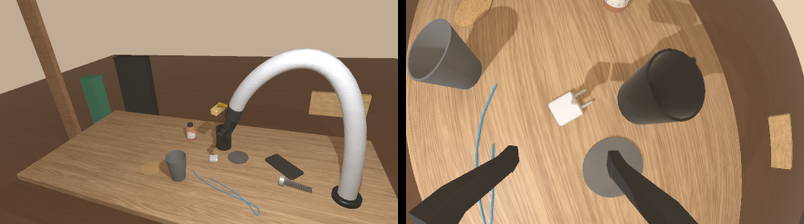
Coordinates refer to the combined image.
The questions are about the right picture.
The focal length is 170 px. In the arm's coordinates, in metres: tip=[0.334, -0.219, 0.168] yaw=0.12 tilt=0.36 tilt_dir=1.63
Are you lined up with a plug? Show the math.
Plug: pixel (567, 107)
Spot straight below the gripper: (566, 144)
Offset right in the picture ~ 0.000 m
Offset up in the picture ~ 0.051 m
Picture right, in the arm's axes = (cos(yaw), sin(yaw)) = (cos(0.12), sin(0.12)) = (0.993, 0.120)
Picture up, in the arm's axes = (-sin(yaw), cos(yaw)) = (-0.120, 0.993)
Move = offset right * picture right + offset up * picture up = 0.000 * (0.993, 0.120) + 0.051 * (-0.120, 0.993) = (-0.006, 0.051) m
New position = tip + move = (0.334, -0.219) + (-0.006, 0.051) = (0.328, -0.168) m
Distance to move = sqrt((-0.006)**2 + 0.051**2) = 0.051 m
Lined up (within 0.02 m)? 0.051 >= 0.02, so no
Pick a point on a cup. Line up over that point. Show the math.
Cup: pixel (452, 63)
Spot straight below the gripper: (566, 144)
Offset right in the picture ~ -0.139 m
Offset up in the picture ~ 0.089 m
Picture right, in the arm's axes = (cos(yaw), sin(yaw)) = (cos(0.12), sin(0.12)) = (0.993, 0.120)
Picture up, in the arm's axes = (-sin(yaw), cos(yaw)) = (-0.120, 0.993)
Move = offset right * picture right + offset up * picture up = -0.139 * (0.993, 0.120) + 0.089 * (-0.120, 0.993) = (-0.149, 0.072) m
New position = tip + move = (0.334, -0.219) + (-0.149, 0.072) = (0.185, -0.147) m
Distance to move = sqrt((-0.149)**2 + 0.072**2) = 0.165 m
Already lined up (within 0.02 m)? 0.165 >= 0.02, so no
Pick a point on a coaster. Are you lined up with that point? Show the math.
Coaster: pixel (598, 165)
Spot straight below the gripper: (566, 144)
Offset right in the picture ~ 0.045 m
Offset up in the picture ~ -0.030 m
Picture right, in the arm's axes = (cos(yaw), sin(yaw)) = (cos(0.12), sin(0.12)) = (0.993, 0.120)
Picture up, in the arm's axes = (-sin(yaw), cos(yaw)) = (-0.120, 0.993)
Move = offset right * picture right + offset up * picture up = 0.045 * (0.993, 0.120) + (-0.030) * (-0.120, 0.993) = (0.048, -0.024) m
New position = tip + move = (0.334, -0.219) + (0.048, -0.024) = (0.382, -0.243) m
Distance to move = sqrt(0.048**2 + (-0.024)**2) = 0.054 m
Lined up (within 0.02 m)? 0.054 >= 0.02, so no
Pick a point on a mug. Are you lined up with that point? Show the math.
Mug: pixel (667, 89)
Spot straight below the gripper: (566, 144)
Offset right in the picture ~ 0.142 m
Offset up in the picture ~ 0.080 m
Picture right, in the arm's axes = (cos(yaw), sin(yaw)) = (cos(0.12), sin(0.12)) = (0.993, 0.120)
Picture up, in the arm's axes = (-sin(yaw), cos(yaw)) = (-0.120, 0.993)
Move = offset right * picture right + offset up * picture up = 0.142 * (0.993, 0.120) + 0.080 * (-0.120, 0.993) = (0.131, 0.096) m
New position = tip + move = (0.334, -0.219) + (0.131, 0.096) = (0.465, -0.123) m
Distance to move = sqrt(0.131**2 + 0.096**2) = 0.162 m
Lined up (within 0.02 m)? 0.162 >= 0.02, so no
